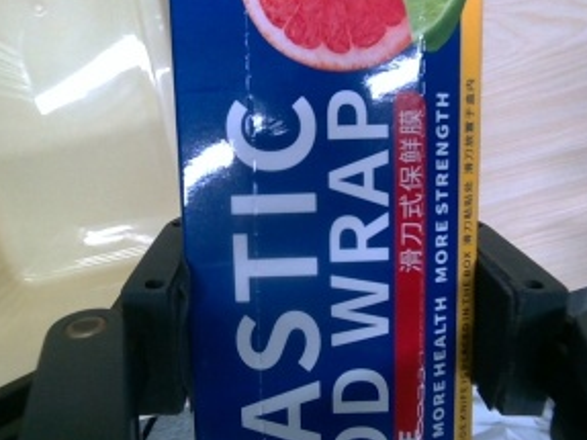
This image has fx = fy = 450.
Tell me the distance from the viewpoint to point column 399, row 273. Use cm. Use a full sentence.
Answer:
From where the picture was taken, point column 399, row 273 is about 8.1 centimetres away.
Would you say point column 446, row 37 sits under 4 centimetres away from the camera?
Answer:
No.
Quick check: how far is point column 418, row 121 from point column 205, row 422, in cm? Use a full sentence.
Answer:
From point column 418, row 121 to point column 205, row 422 it is 6.7 centimetres.
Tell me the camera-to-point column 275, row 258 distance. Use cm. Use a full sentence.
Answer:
The depth of point column 275, row 258 is 8.0 centimetres.
